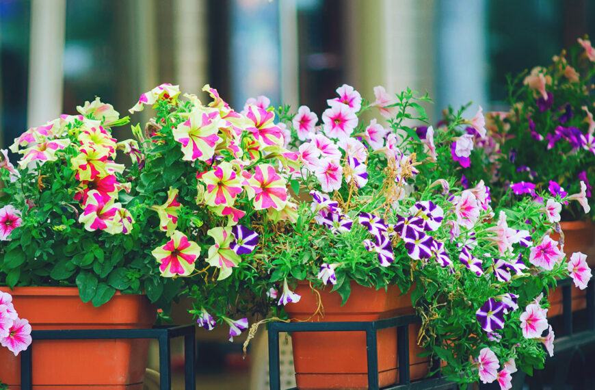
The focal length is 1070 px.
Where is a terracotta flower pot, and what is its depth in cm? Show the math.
Position in the image: (349, 345)
Edges: (293, 345), (418, 330)
Size in the image = √((418 - 293)² + (345 - 330)²) = 126 px
Real size ≈ 16.6 cm
Distance from the camera = focal length × real size / size in the image = 1070 × 16.6 / 126 = 141.0 cm
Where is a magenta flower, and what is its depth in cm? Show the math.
Position in the image: (347, 98)
Edges: (326, 100), (361, 101)
Size in the image = √((361 - 326)² + (101 - 100)²) = 35 px
Real size ≈ 5.1 cm
Distance from the camera = focal length × real size / size in the image = 1070 × 5.1 / 35 = 155.9 cm
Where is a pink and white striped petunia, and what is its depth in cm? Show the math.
Position in the image: (198, 135)
Edges: (187, 161), (210, 109)
Size in the image = √((210 - 187)² + (161 - 109)²) = 57 px
Real size ≈ 7.2 cm
Distance from the camera = focal length × real size / size in the image = 1070 × 7.2 / 57 = 135.2 cm
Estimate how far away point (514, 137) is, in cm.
192.9
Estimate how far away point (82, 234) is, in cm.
142.7
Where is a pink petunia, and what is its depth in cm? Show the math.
Position in the image: (579, 269)
Edges: (576, 252), (583, 289)
Size in the image = √((583 - 576)² + (289 - 252)²) = 38 px
Real size ≈ 5.5 cm
Distance from the camera = focal length × real size / size in the image = 1070 × 5.5 / 38 = 154.9 cm
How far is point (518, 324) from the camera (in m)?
1.468
